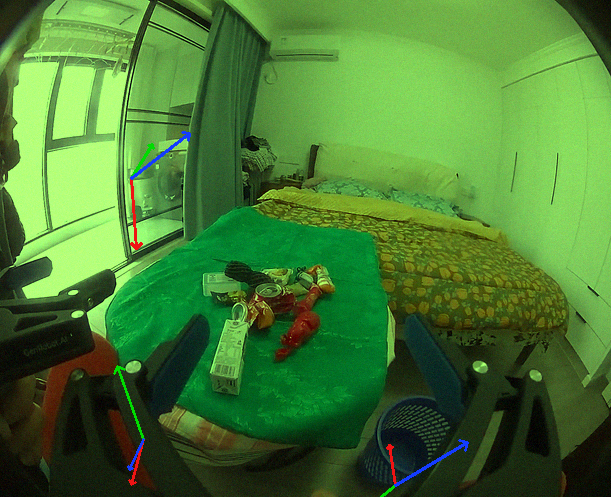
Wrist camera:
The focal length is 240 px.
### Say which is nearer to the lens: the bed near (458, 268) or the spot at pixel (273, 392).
the spot at pixel (273, 392)

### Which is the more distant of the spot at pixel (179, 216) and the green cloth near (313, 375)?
the spot at pixel (179, 216)

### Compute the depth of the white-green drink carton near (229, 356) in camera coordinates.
0.30 m

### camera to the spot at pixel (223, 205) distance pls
2.16 m

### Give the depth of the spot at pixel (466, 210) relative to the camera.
2.40 m

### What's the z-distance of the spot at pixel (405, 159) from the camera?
2.31 m

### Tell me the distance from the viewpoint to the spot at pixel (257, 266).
0.67 m

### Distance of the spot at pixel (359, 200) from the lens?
1.71 m

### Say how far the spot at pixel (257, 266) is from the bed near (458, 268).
0.76 m

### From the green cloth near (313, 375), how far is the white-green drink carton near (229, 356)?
0.14 m

